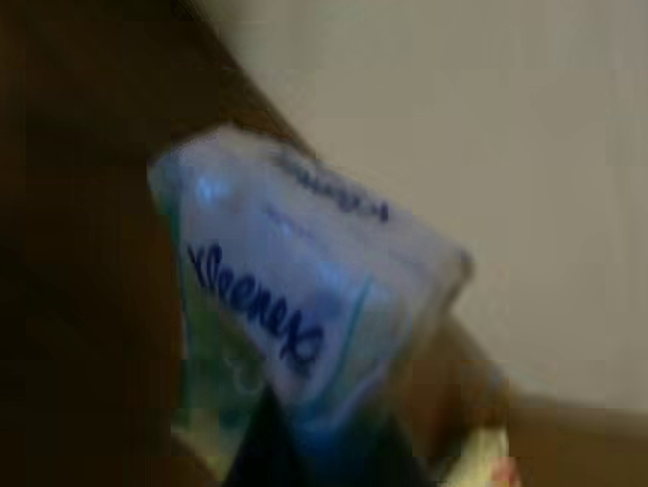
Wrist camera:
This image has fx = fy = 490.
> I want to know how far the spot at pixel (607,325) is from the camera. Reply in plain English.
About 346 mm from the camera.
> What's the range from the camera to the spot at pixel (342,368)? Reply in plain English.
It's 70 mm away.
> Does the camera see the spot at pixel (118,135) from a shorter distance than the spot at pixel (274,310)? Yes or no?
No
> The spot at pixel (582,52) to the spot at pixel (62,387), how far? Reply in plain English.
Around 206 mm.
> Depth reading at the spot at pixel (121,430)? Reply in plain English.
About 176 mm.
